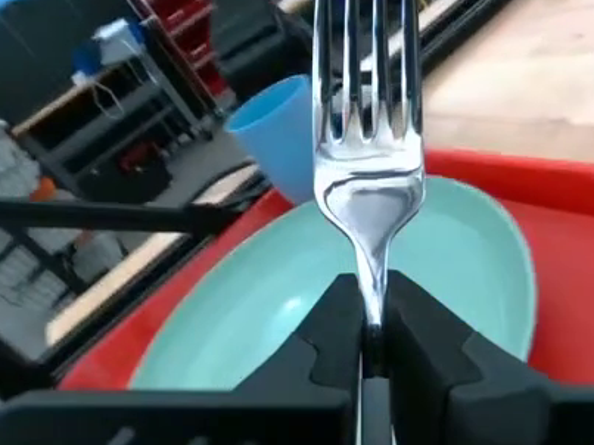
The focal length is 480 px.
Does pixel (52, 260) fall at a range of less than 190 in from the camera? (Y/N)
Y
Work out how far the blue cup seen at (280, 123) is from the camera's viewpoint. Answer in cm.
35.3
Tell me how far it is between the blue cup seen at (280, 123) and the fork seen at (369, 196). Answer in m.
0.261
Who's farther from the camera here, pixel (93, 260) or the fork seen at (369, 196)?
pixel (93, 260)
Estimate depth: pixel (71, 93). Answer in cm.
330.4
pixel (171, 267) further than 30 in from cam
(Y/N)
N
